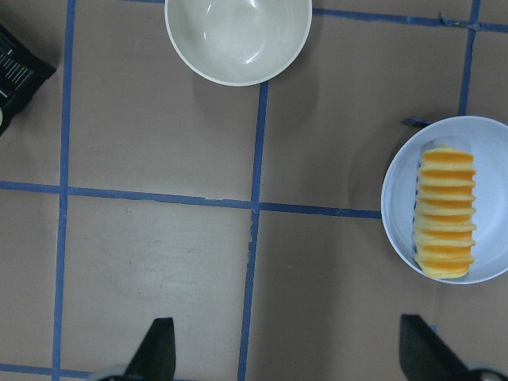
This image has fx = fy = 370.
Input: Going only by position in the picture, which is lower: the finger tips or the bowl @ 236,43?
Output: the finger tips
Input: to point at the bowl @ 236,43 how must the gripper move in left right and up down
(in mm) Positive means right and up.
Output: -38, 202
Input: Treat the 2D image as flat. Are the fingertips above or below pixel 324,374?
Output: above
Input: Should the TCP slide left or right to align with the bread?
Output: right
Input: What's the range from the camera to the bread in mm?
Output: 413
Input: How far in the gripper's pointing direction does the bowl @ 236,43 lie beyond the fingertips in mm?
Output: 304
